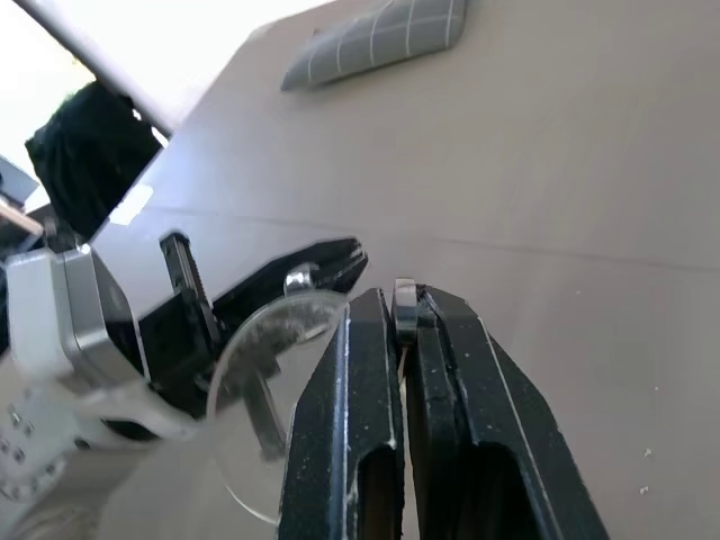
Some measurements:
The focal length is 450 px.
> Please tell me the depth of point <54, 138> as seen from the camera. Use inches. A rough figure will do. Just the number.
41
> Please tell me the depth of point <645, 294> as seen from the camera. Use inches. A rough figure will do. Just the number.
8
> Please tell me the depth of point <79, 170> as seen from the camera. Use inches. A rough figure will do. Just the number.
41
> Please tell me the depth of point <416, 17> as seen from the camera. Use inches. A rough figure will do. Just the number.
17
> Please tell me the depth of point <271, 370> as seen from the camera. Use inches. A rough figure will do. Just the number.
8
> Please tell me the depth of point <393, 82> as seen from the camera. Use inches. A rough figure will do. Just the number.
17
